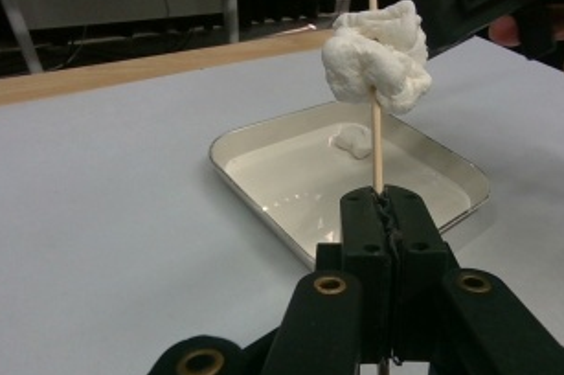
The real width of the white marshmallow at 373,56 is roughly 2 inches.
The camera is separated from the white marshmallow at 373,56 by 7 inches.
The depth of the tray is 11 inches.
